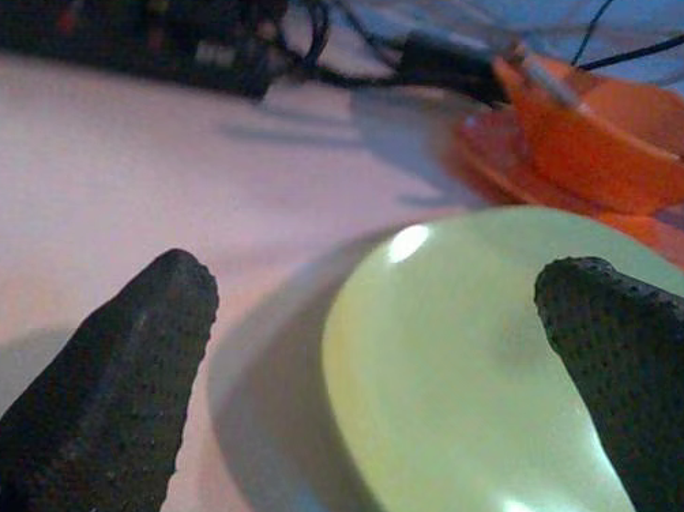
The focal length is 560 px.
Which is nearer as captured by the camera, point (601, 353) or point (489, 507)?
point (601, 353)

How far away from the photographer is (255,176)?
276mm

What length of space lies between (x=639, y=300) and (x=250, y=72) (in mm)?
321

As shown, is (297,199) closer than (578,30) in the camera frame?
Yes

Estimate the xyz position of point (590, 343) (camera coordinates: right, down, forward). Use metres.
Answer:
(0.040, 0.014, 0.090)

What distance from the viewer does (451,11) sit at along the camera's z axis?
549 mm

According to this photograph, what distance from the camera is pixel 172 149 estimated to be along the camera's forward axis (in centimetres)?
27.3

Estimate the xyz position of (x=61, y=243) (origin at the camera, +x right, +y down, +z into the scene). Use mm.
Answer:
(-99, -4, 193)

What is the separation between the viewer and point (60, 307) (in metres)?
0.170

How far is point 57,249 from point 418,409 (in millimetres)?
132

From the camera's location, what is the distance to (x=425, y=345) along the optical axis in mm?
190

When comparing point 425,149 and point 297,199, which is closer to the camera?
point 297,199

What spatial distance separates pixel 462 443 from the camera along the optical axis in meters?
0.162

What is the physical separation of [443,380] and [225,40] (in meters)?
0.274

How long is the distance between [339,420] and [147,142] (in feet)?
0.623

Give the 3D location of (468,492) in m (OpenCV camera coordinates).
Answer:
(0.033, 0.063, 0.149)

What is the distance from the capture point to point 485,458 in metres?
0.162

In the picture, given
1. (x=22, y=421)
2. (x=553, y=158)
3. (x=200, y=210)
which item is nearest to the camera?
(x=22, y=421)

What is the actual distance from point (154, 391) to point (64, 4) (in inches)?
13.30

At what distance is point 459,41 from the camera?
552mm

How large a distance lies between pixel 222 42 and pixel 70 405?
13.19 inches

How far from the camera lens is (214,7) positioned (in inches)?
13.58

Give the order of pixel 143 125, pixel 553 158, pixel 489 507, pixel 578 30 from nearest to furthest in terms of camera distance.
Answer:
1. pixel 489 507
2. pixel 143 125
3. pixel 553 158
4. pixel 578 30
